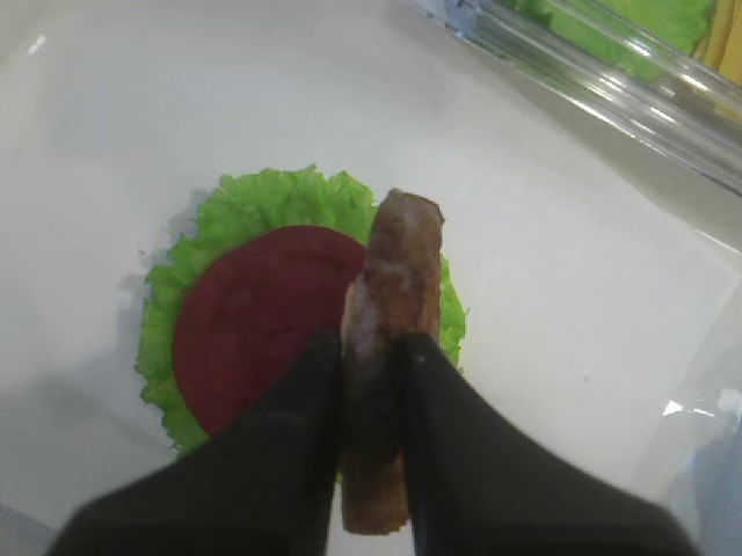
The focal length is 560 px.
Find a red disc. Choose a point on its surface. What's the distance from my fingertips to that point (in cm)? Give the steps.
Where the fingertips would meet: pixel (372, 376), depth ~ 12.2 cm
Red disc: pixel (274, 292), depth ~ 19.9 cm
Forward = object depth - fingertip depth = 19.9 - 12.2 = 7.7 cm
Right of the fingertips ~ -3.5 cm
Down from the fingertips ~ -1.4 cm
Straight-line distance = sqrt(forward**2 + right**2 + down**2) = sqrt(7.7**2 + (-3.5)**2 + (-1.4)**2) = 8.6 cm
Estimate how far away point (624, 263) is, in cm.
25.4
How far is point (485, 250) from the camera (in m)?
0.242
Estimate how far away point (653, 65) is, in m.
0.221
